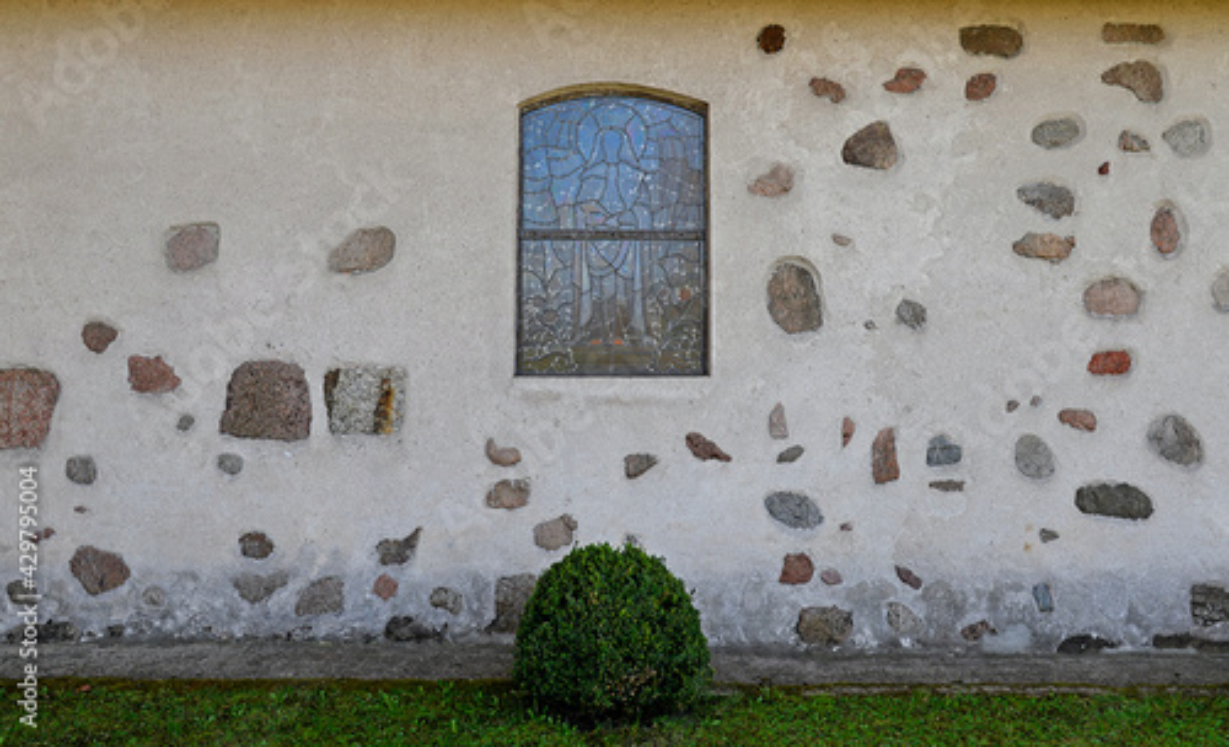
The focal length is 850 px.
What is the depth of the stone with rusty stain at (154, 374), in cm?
328.7
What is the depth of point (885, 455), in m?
3.297
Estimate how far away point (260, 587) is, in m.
3.258
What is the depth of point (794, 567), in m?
3.285
